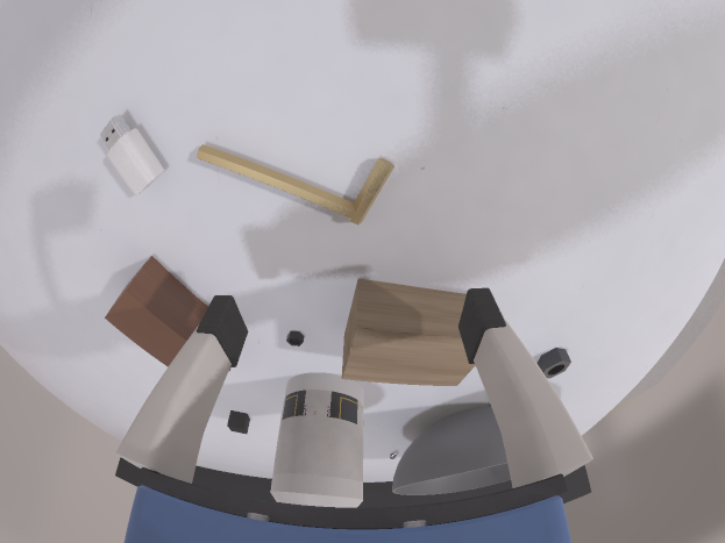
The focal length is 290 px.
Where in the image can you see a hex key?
[303,187]

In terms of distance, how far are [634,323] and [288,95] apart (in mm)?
318

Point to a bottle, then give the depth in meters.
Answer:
(320, 443), 0.166 meters

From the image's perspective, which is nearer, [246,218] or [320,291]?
[246,218]

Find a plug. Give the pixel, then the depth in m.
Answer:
[130,155], 0.088 m

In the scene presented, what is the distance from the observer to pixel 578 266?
141 millimetres

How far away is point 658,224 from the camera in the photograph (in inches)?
4.63

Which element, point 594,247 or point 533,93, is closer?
point 533,93

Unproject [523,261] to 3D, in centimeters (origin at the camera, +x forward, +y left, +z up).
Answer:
(13.9, -8.6, 0.6)

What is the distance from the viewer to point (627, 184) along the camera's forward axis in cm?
10.4

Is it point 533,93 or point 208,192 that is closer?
point 533,93

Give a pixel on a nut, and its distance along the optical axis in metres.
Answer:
(295, 338), 0.180 metres

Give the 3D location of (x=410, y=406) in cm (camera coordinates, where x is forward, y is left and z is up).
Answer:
(25.1, -4.5, -12.7)

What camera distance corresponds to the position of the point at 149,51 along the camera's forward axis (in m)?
0.070

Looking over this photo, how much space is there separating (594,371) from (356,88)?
0.344 metres

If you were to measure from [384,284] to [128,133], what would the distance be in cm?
14.2

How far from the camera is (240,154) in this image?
0.105m

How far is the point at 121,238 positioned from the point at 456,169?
0.183 m

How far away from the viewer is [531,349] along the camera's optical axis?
195 mm

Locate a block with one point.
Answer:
(404, 336)

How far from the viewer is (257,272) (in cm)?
14.5

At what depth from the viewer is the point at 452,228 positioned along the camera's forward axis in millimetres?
128
